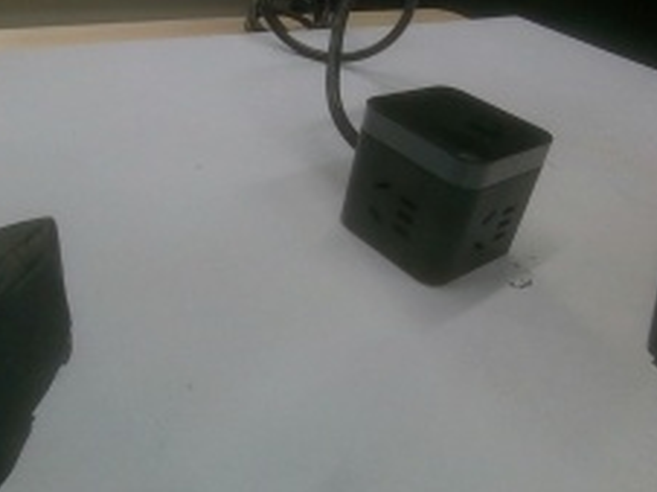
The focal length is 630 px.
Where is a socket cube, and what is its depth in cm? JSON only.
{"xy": [443, 184], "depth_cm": 22.8}
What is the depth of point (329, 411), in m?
0.19
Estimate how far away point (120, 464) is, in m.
0.16
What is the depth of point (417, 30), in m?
0.57
